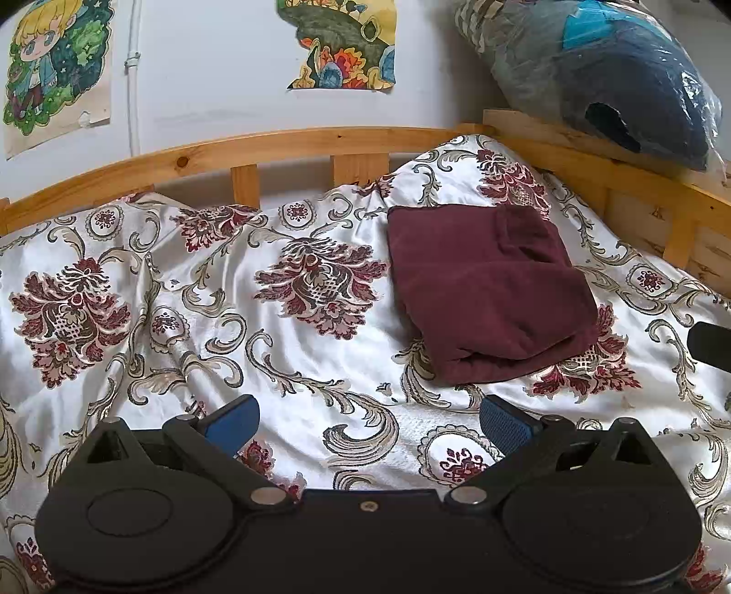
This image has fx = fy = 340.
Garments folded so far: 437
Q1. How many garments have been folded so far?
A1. So far, 437 garments have been folded.

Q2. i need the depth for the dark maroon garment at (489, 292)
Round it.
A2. The depth is 0.31 meters.

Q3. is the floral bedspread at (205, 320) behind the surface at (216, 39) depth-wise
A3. no

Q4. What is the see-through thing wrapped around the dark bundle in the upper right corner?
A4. A clear plastic bag

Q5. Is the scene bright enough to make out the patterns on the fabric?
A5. Yes, it's well lit

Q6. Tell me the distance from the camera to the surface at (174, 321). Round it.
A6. That's 0.32 meters.

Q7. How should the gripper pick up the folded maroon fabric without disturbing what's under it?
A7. Pinch a thick folded edge gently and lift straight up so the bedspread isn't caught too.

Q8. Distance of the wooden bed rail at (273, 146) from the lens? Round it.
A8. Estimated at 0.53 meters.

